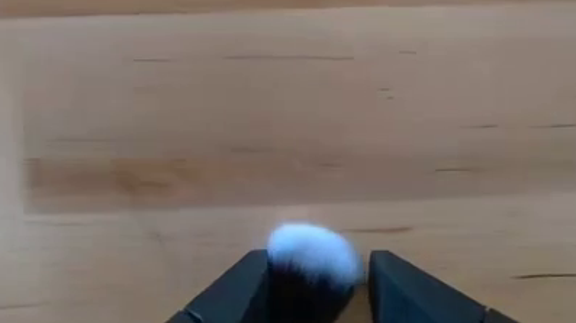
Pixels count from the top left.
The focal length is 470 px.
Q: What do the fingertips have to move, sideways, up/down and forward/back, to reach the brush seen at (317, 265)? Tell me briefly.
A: You'd move 0.3 cm left, 0.4 cm up and 0.6 cm back.
